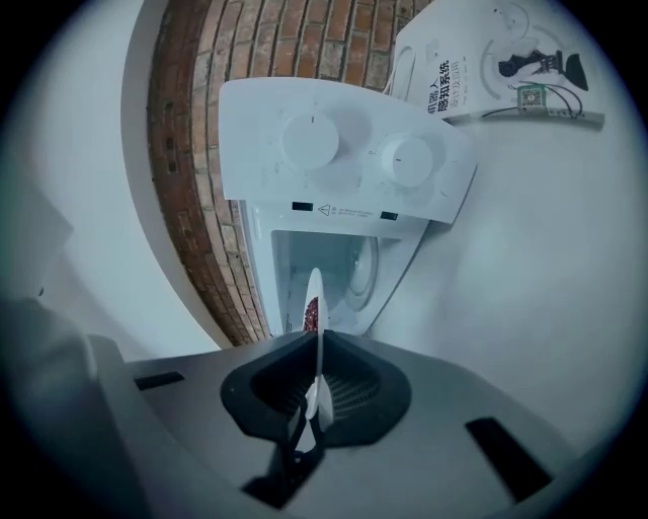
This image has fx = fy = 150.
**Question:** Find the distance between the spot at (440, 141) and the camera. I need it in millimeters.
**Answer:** 95 mm

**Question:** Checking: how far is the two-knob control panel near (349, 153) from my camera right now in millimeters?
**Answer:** 103 mm

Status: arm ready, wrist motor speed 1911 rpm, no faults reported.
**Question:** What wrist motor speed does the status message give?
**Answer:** 1911 rpm

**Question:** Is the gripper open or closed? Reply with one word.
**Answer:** Closed

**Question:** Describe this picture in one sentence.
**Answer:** A gripper holds a thin white object with a dark red patch in front of a white appliance with two knobs, which stands on a white surface near a strip of brick pattern and a box with printed Chinese text.

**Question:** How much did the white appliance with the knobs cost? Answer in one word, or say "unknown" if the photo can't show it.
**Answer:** Unknown

